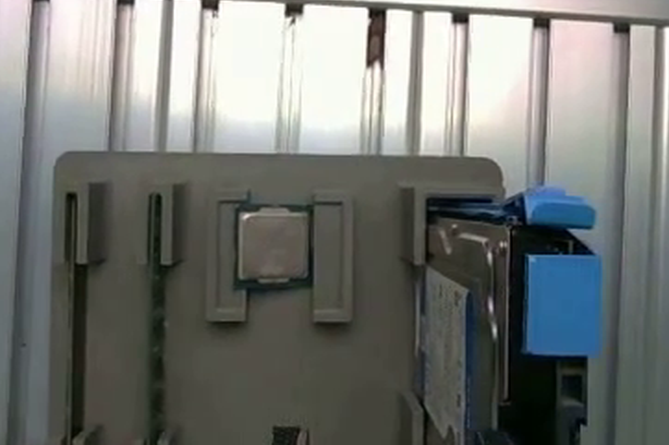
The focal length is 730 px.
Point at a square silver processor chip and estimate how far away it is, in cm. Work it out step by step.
Location: (270, 231)
Opposite edges: (273, 207), (273, 283)
Size in pixels = 283 - 207 = 76 px
Physical size ~ 3.4 cm
Distance from the camera = focal length * physical size / size in pixels = 730 * 3.4 / 76 = 32.7 cm
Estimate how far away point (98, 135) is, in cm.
34.4
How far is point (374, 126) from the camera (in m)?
0.352
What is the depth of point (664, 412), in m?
0.352
